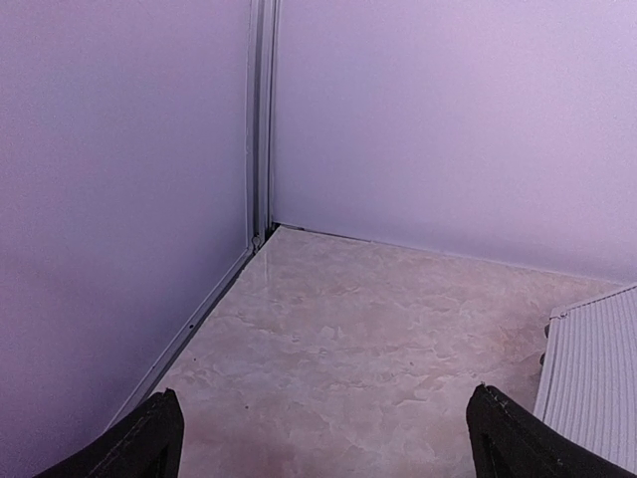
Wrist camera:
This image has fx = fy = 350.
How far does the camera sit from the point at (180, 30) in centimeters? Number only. 26.0
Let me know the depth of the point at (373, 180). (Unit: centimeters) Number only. 48.0
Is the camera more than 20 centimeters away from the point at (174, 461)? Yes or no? No.
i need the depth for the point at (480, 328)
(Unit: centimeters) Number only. 33.2
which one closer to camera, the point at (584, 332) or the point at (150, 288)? point at (584, 332)
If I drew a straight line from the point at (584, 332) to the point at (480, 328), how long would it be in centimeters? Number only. 12.5
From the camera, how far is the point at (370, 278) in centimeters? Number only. 40.5
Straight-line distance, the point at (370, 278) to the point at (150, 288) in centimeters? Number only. 24.1
